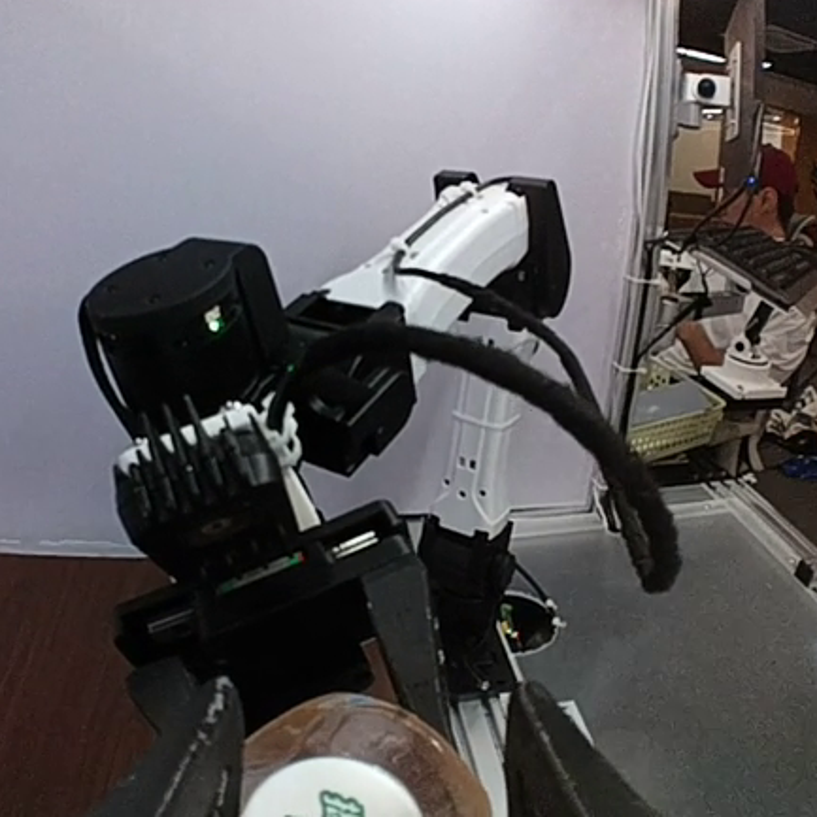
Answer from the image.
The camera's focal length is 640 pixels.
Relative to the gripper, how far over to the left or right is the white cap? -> 8 mm to the left
